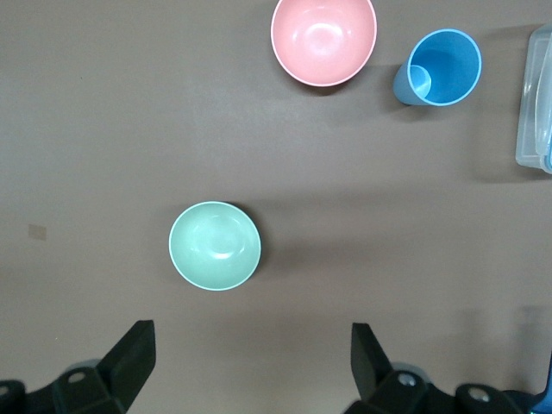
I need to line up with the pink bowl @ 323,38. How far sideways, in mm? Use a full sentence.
Compared with the fingertips, the pink bowl @ 323,38 sits off to the side by 76 mm to the right.

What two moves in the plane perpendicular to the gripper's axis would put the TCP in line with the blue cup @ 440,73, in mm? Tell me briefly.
Shift 233 mm to the right and 207 mm up.

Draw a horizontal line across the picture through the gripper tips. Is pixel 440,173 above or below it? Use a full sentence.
Pixel 440,173 appears above the gripper tips in the picture.

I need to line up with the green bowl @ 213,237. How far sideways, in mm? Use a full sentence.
Compared with the fingertips, the green bowl @ 213,237 sits off to the side by 89 mm to the left.

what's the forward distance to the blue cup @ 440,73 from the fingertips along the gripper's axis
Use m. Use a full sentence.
The blue cup @ 440,73 lies ahead of the gripper tips, along the gripper axis, by 0.308 m.

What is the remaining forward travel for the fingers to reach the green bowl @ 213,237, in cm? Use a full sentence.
For the fingertips to be even with the green bowl @ 213,237, the arm must advance 36.8 cm.

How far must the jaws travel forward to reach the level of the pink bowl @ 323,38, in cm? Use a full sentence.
Looking down the gripper's axis, the fingertips are behind the pink bowl @ 323,38 by 33.1 cm.

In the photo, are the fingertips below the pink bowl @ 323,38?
Yes.

